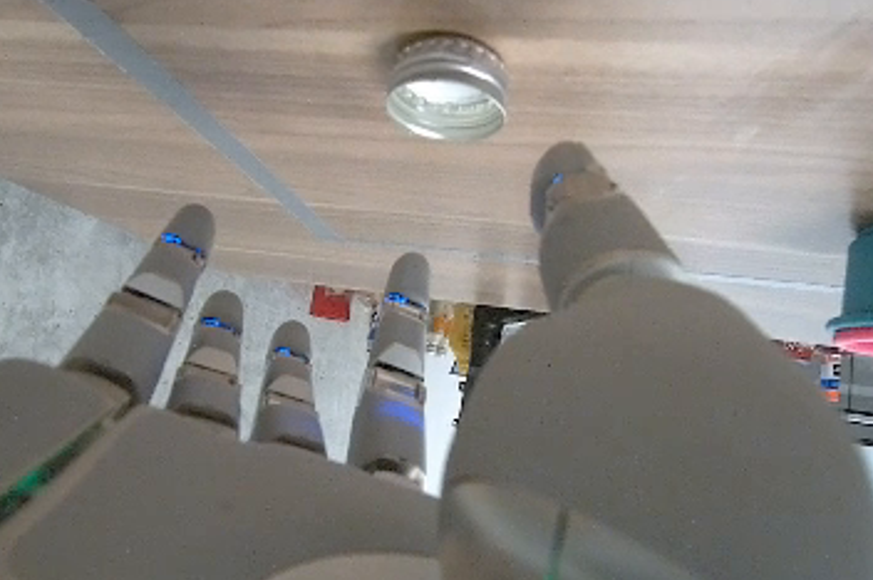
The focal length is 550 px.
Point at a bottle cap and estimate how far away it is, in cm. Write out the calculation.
Location: (447, 85)
Edges: (385, 86), (507, 86)
Size in pixels = 507 − 385 = 122 px
Real size ≈ 3.6 cm
Depth = focal length × real size / size in pixels = 550 × 3.6 / 122 = 16.2 cm
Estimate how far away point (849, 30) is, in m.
0.14
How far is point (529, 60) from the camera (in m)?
0.17
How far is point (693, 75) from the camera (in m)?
0.16
